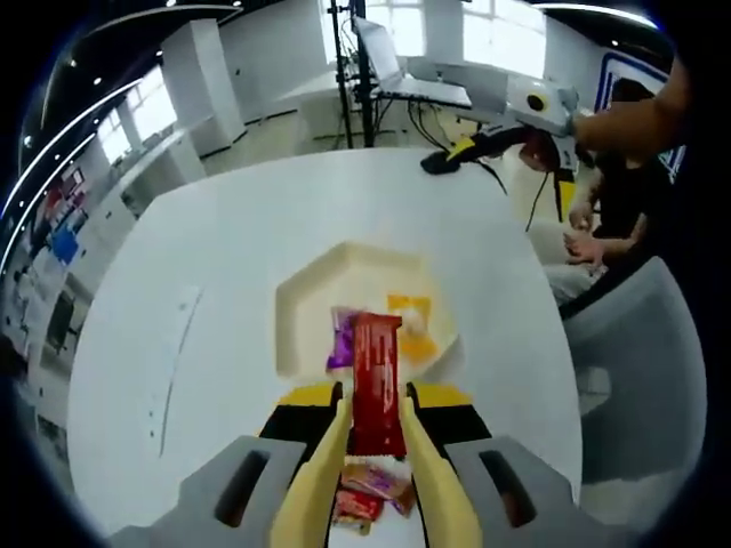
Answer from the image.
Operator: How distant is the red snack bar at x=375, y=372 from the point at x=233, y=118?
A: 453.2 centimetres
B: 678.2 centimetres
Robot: A
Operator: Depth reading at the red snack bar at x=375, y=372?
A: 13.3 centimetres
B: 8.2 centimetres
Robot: A
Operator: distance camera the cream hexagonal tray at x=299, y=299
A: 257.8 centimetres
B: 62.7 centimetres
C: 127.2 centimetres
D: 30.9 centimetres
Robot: D
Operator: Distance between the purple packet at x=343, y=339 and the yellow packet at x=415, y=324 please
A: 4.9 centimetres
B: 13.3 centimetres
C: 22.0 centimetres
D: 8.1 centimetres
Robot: D
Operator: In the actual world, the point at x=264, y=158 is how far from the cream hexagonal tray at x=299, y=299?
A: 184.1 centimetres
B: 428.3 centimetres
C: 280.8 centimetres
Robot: C
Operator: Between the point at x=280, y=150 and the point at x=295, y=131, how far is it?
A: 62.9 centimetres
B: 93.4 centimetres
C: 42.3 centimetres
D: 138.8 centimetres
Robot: A
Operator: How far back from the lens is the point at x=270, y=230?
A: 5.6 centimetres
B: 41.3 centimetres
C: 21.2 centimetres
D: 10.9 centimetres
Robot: B
